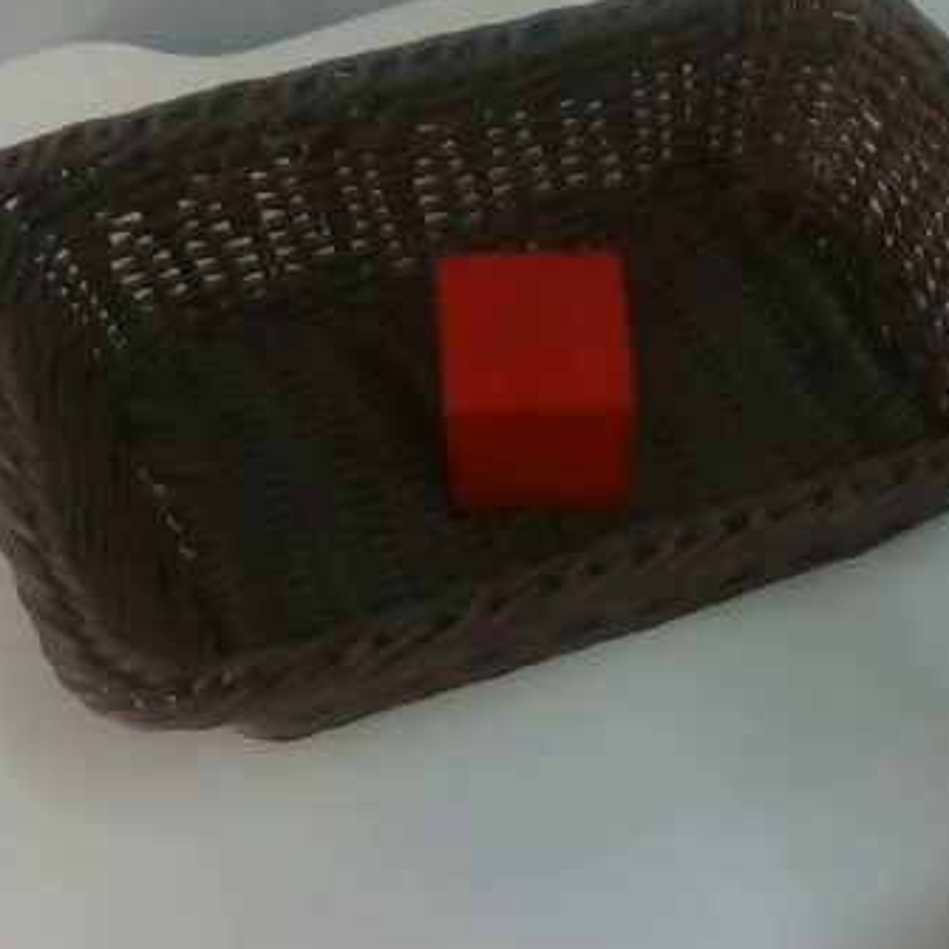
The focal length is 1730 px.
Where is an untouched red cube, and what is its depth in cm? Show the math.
Pixel: (528, 324)
Edge pixels: (531, 254), (545, 506)
Size in pixels = sqrt((545 - 531)^2 + (506 - 254)^2) = 252 px
Actual size ≈ 6.7 cm
Depth = focal length * actual size / size in pixels = 1730 * 6.7 / 252 = 46.0 cm
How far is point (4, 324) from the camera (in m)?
0.449
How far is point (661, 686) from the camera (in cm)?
48.4
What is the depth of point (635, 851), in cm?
45.9
